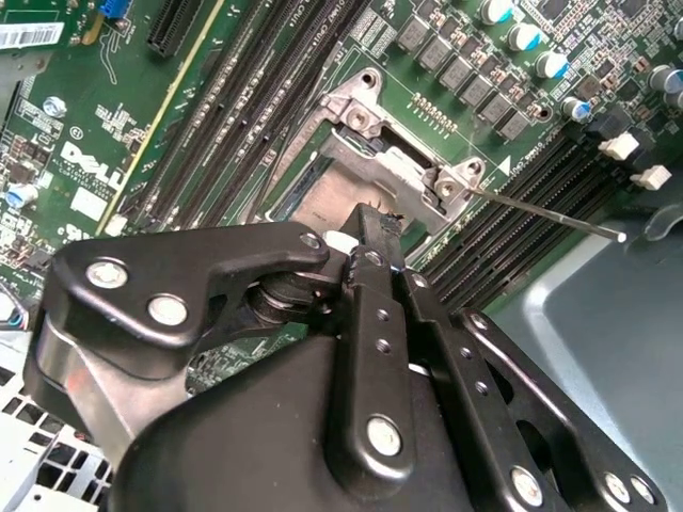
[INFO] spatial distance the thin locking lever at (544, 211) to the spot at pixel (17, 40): 158 millimeters.
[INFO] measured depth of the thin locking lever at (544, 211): 132 millimeters.
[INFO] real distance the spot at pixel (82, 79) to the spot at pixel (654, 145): 225 millimeters.
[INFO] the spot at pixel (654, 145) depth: 165 millimeters.
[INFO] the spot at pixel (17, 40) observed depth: 113 millimeters.
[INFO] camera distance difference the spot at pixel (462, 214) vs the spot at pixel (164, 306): 115 millimeters.
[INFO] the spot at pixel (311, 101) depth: 162 millimeters.
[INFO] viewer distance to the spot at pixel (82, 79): 161 millimeters.
